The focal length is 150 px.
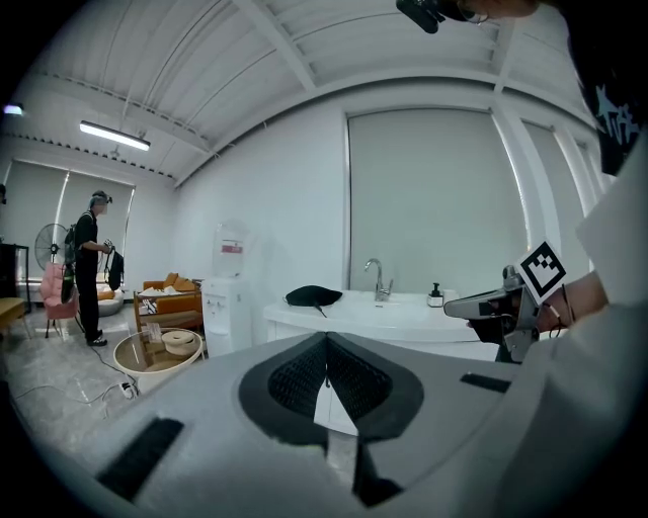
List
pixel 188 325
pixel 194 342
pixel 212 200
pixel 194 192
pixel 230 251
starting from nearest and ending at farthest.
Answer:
pixel 194 342, pixel 230 251, pixel 188 325, pixel 212 200, pixel 194 192

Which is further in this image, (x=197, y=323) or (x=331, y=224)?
(x=197, y=323)

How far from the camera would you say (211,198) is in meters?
1.968

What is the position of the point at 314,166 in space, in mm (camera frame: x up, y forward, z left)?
(814, 1249, 89)

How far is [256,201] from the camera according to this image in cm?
149.2

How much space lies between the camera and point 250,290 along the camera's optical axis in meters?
1.405

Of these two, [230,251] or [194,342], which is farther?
[230,251]

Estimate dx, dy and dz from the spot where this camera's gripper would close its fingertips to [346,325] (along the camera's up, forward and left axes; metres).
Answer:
(-0.196, 0.417, -0.074)

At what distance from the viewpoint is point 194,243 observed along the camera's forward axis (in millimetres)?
2070

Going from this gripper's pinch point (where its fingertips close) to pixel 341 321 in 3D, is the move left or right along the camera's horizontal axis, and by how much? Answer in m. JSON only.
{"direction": "right", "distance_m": 0.056}

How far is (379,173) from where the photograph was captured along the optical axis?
115.3cm

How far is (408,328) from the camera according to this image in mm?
460

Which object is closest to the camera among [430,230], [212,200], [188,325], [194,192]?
[430,230]

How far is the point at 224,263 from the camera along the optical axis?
3.559ft

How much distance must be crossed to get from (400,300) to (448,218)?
28.11 inches

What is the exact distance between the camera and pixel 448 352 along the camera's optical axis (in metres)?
0.400

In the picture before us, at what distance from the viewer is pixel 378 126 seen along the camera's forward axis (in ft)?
3.880

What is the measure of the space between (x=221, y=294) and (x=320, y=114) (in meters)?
2.001

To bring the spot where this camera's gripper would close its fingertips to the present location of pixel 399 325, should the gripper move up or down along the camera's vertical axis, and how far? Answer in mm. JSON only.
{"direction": "down", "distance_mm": 196}

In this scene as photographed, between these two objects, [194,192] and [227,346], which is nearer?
[227,346]

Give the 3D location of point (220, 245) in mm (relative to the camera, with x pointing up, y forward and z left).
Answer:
(94, 1073, 823)

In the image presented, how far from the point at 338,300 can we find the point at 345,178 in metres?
0.957

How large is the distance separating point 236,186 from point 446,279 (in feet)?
7.817

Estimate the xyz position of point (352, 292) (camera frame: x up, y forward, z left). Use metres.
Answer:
(-0.240, 0.999, -0.191)

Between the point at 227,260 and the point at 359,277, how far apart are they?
1.054 meters

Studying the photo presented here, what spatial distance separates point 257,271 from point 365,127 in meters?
1.780

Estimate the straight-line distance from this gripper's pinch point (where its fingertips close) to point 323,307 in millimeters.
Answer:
758
